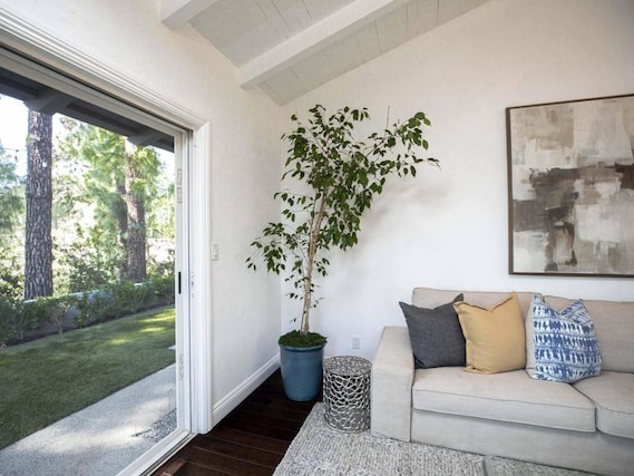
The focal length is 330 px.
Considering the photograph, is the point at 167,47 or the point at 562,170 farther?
the point at 562,170

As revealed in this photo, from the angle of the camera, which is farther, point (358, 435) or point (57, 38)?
point (358, 435)

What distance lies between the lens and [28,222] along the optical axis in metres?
1.28

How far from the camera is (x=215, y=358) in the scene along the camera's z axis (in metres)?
2.20

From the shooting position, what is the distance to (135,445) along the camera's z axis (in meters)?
1.77

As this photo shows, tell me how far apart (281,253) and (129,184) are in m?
1.16

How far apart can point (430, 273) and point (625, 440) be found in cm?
143

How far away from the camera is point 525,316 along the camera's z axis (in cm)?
231

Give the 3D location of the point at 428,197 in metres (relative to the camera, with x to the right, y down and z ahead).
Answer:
(0.93, -0.34, 2.79)

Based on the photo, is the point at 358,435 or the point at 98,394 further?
the point at 358,435

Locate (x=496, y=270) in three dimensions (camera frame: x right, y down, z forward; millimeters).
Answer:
(1408, 254, 2640)

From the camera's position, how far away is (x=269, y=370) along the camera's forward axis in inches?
115

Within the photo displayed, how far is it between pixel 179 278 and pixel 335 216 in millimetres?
1282

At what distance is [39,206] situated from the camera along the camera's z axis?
4.34 feet

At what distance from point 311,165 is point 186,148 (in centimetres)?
111

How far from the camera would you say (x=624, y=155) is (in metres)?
2.38

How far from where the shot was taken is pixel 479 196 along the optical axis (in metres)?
2.67

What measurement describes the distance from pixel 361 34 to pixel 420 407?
8.64 ft

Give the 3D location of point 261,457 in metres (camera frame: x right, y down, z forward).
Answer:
(-0.32, 1.24, 1.84)

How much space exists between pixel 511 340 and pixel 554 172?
1322mm

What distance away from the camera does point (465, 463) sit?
1.79m

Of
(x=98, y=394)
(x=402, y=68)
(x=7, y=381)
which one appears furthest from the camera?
(x=402, y=68)

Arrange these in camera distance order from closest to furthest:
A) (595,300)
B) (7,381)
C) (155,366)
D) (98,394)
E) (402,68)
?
(7,381), (98,394), (155,366), (595,300), (402,68)
